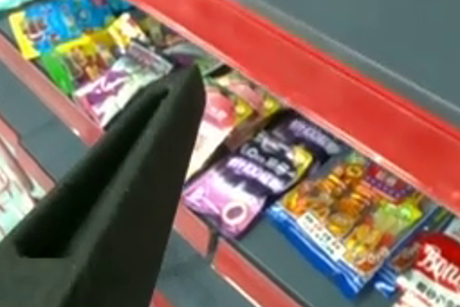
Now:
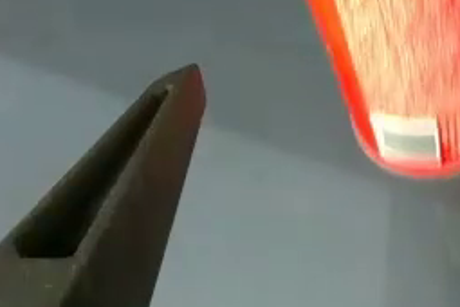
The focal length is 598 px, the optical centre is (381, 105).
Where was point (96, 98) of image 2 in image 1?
out of view
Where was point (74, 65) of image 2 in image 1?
out of view
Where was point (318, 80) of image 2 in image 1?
out of view
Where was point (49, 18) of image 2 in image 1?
out of view
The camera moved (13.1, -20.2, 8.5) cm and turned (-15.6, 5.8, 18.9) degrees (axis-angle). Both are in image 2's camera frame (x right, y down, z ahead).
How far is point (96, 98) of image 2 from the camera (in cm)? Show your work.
Same point in image 1: out of view, so can't triangulate
Estimated depth ≈ 28.1 cm
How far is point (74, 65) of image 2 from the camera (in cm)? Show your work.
Same point in image 1: out of view, so can't triangulate
Estimated depth ≈ 29.2 cm
